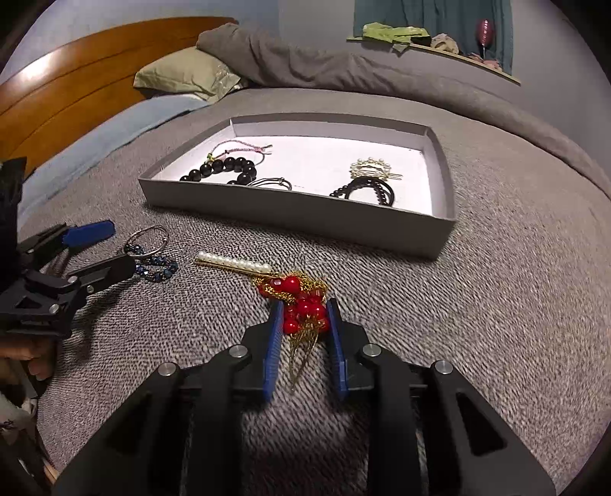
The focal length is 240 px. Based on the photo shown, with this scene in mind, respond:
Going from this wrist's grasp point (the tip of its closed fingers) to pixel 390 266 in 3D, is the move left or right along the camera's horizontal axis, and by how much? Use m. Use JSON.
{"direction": "right", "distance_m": 0.052}

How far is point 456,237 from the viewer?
0.483ft

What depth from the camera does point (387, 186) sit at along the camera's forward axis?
0.618 ft

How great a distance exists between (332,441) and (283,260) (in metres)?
0.11

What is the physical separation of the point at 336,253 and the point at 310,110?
1.423 ft

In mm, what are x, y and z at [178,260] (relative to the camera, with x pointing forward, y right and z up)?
(153, -89, -7)

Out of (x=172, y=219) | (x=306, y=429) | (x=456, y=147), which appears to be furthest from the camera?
(x=456, y=147)

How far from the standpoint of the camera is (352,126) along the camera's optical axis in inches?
10.36

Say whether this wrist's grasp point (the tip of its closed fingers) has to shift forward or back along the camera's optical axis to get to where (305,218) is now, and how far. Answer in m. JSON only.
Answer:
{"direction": "forward", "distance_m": 0.021}

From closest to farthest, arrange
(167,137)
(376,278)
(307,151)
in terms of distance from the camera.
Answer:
1. (376,278)
2. (307,151)
3. (167,137)

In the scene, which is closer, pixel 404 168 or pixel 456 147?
pixel 404 168

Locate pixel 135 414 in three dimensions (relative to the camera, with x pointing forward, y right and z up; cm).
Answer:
(4.3, -5.0, -4.9)

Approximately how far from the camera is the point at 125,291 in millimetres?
130

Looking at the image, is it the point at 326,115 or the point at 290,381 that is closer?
the point at 290,381

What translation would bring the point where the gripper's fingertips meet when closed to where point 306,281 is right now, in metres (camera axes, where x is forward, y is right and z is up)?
(0.001, 0.001, 0.019)

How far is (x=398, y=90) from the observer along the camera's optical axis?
56.0 centimetres

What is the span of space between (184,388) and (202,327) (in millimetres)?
54

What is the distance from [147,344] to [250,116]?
31.8cm

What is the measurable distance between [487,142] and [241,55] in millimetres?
918

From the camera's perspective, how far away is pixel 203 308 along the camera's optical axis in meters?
0.12

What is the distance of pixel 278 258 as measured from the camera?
0.15 metres

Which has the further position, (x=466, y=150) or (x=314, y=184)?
(x=466, y=150)

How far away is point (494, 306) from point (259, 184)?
0.21 metres

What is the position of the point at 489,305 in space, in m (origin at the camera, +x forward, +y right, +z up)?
(0.104, 0.111, -0.033)

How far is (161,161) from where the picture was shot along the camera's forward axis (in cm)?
22.8

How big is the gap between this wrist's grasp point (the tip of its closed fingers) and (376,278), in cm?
4.7

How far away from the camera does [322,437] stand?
0.239 ft
